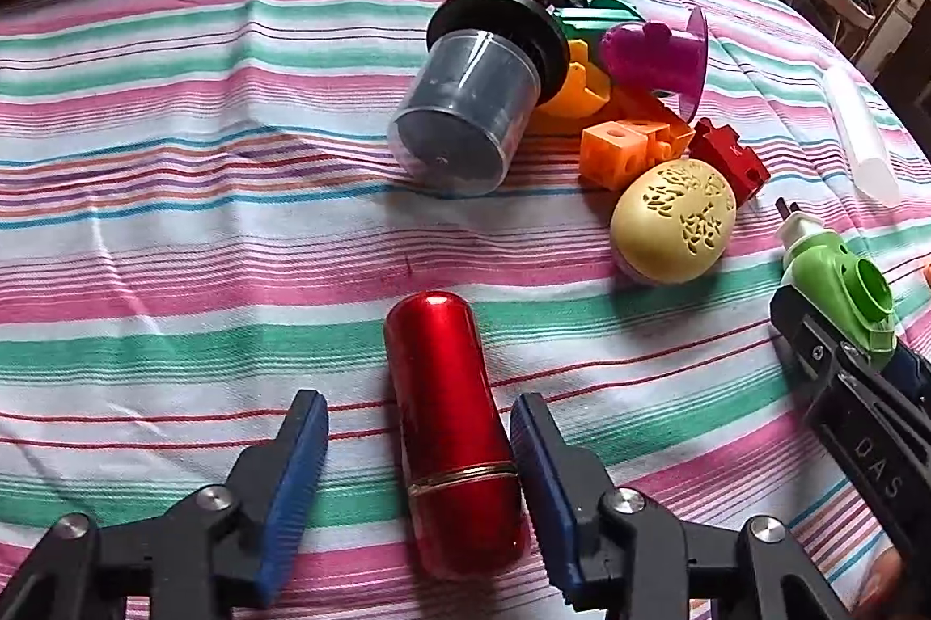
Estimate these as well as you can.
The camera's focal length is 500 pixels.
Suppose the red cylinder @ [462, 479] was accidentally set down in the egg @ [673, 221]'s spot. To return it, should it go right or left in this view?
Left
Looking from the camera, on which side of the egg @ [673, 221] would you find the red cylinder @ [462, 479], right or left?
Left
Sliding a ruler held flat across the picture from its top edge downward, which of the red cylinder @ [462, 479] or the egg @ [673, 221] does the ruler reach first?
The egg
